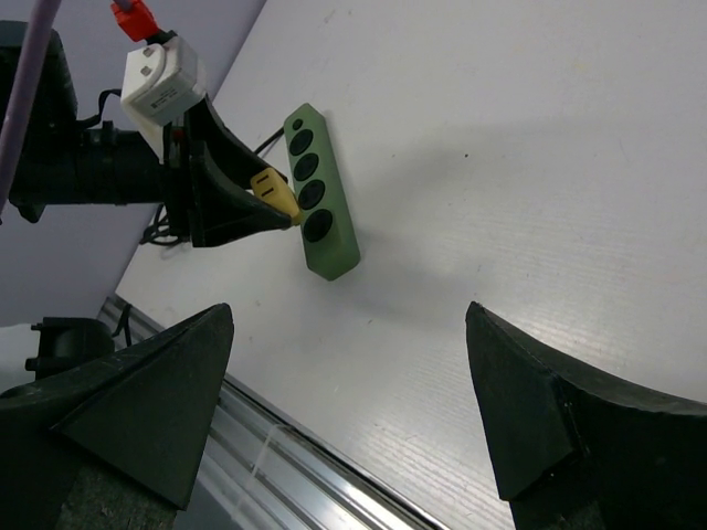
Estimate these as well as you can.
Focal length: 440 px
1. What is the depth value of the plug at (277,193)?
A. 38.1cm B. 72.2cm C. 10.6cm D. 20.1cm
A. 38.1cm
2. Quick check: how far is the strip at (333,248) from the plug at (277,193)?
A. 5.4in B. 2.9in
B. 2.9in
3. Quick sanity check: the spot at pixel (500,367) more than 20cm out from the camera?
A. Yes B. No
B. No
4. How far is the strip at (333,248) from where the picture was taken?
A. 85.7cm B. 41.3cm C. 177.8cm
B. 41.3cm
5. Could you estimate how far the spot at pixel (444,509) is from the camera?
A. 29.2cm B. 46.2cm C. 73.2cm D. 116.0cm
A. 29.2cm
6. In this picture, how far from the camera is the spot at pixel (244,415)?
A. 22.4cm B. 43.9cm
B. 43.9cm
